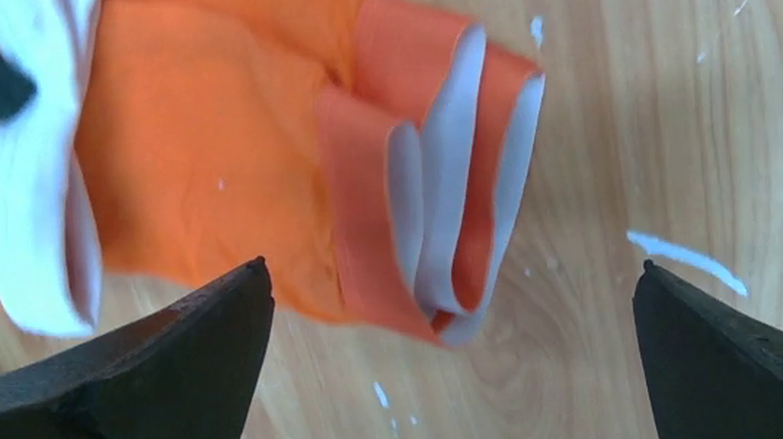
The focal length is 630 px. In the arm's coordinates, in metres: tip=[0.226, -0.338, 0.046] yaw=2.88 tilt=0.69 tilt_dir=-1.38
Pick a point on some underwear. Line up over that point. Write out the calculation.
Underwear: at (278, 115)
Where the gripper would land: (468, 260)
Gap right in the image ≈ -0.052 m
Gap up in the image ≈ 0.034 m
Image right, in the arm's axes = (cos(yaw), sin(yaw)) = (cos(2.88), sin(2.88)) = (-0.966, 0.259)
Image up, in the arm's axes = (-sin(yaw), cos(yaw)) = (-0.259, -0.966)
Move = gap right × image right + gap up × image up = -0.052 × (-0.966, 0.259) + 0.034 × (-0.259, -0.966) = (0.041, -0.046) m
Goal = tip + move = (0.226, -0.338) + (0.041, -0.046) = (0.267, -0.384) m
Length of the move = √(0.041² + (-0.046)²) = 0.062 m
Lined up already (within 0.02 m)? 0.062 ≥ 0.02, so no
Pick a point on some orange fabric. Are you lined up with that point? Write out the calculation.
Orange fabric: at (265, 71)
Where the gripper would land: (468, 260)
Gap right in the image ≈ -0.053 m
Gap up in the image ≈ 0.045 m
Image right, in the arm's axes = (cos(yaw), sin(yaw)) = (cos(2.88), sin(2.88)) = (-0.966, 0.259)
Image up, in the arm's axes = (-sin(yaw), cos(yaw)) = (-0.259, -0.966)
Move = gap right × image right + gap up × image up = -0.053 × (-0.966, 0.259) + 0.045 × (-0.259, -0.966) = (0.040, -0.057) m
Goal = tip + move = (0.226, -0.338) + (0.040, -0.057) = (0.266, -0.395) m
Length of the move = √(0.040² + (-0.057)²) = 0.070 m
Lined up (within 0.02 m)? 0.070 ≥ 0.02, so no
